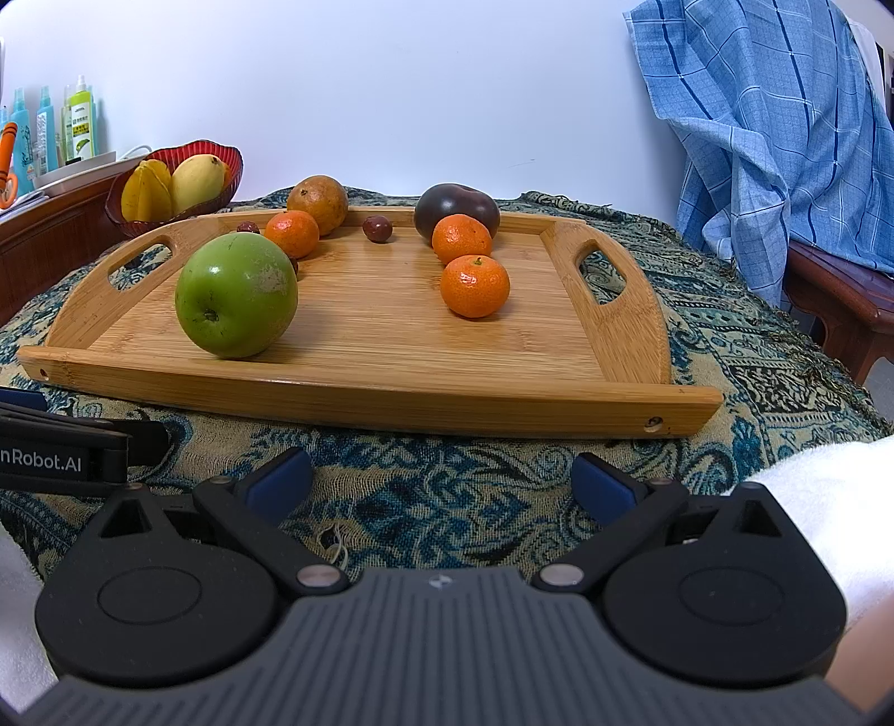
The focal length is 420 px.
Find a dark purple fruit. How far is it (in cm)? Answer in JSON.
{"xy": [445, 200], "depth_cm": 29.4}
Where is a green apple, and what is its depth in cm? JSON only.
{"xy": [237, 286], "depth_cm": 15.7}
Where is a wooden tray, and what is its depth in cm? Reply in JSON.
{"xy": [374, 351], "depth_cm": 19.9}
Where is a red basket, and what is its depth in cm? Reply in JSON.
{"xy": [113, 205], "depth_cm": 43.0}
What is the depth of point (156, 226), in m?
0.429
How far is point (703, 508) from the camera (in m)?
0.071
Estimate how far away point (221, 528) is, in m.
0.066
